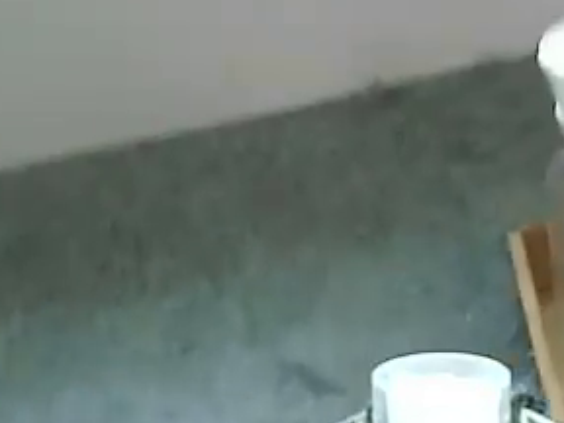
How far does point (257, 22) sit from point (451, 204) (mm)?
Approx. 145 mm
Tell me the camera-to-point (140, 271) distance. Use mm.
Approx. 472 mm
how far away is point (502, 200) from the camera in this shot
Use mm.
Approx. 428 mm
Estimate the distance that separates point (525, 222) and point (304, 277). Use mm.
Approx. 111 mm
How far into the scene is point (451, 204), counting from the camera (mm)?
Approx. 436 mm
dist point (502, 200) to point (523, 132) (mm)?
Approx. 48 mm
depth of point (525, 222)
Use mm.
Approx. 414 mm
